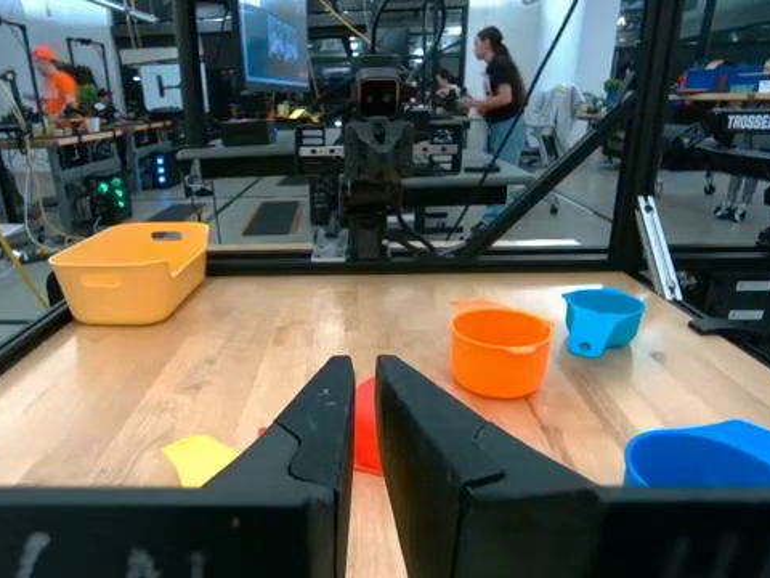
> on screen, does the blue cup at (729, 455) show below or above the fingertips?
below
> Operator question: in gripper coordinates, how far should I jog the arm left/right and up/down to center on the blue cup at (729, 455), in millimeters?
right 223 mm, then down 132 mm
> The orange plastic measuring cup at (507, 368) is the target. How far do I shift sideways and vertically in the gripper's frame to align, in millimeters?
right 138 mm, then down 143 mm
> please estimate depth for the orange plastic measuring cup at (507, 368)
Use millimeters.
about 418 mm
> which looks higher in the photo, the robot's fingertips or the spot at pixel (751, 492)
the robot's fingertips
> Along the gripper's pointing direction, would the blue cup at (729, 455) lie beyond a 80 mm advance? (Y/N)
Y
